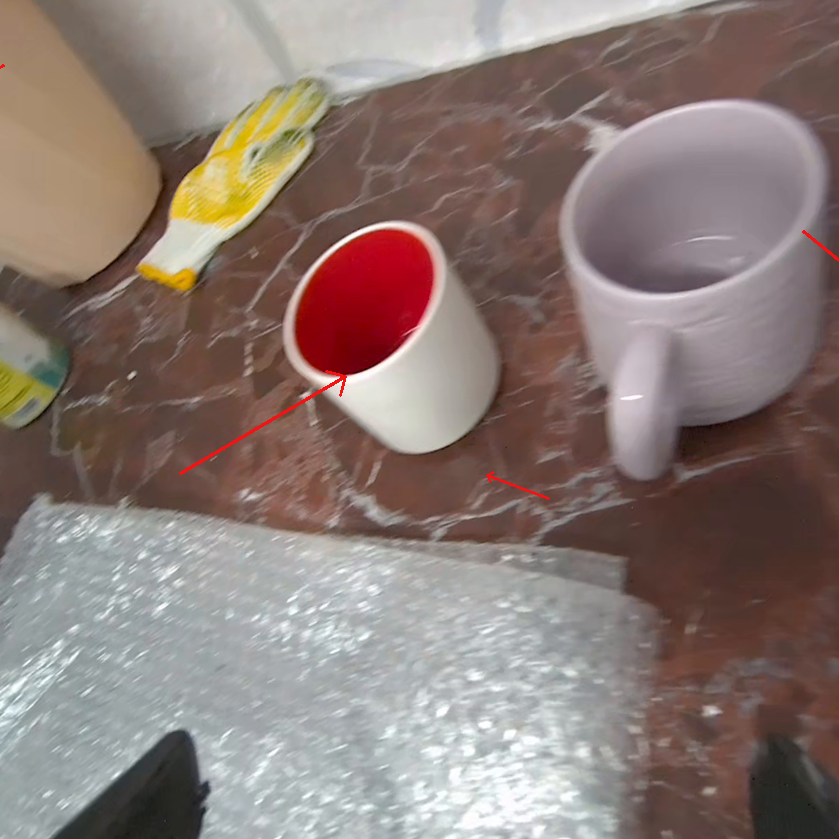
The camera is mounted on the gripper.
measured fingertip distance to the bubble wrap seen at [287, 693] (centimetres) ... 23.4
